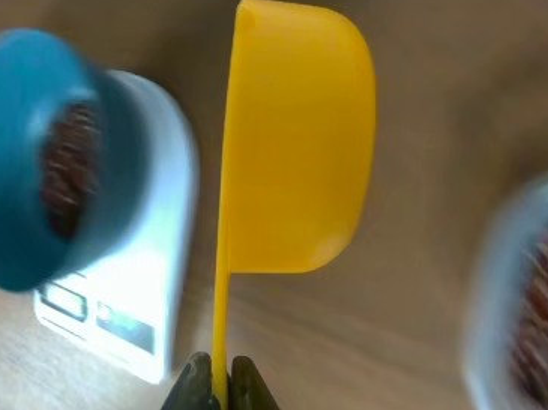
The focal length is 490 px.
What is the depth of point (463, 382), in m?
0.26
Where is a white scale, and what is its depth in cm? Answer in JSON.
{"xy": [108, 305], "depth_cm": 37.9}
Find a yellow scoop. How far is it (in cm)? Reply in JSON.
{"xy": [299, 116], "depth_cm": 10.1}
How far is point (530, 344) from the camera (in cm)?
19.4
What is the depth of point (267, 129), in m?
0.10
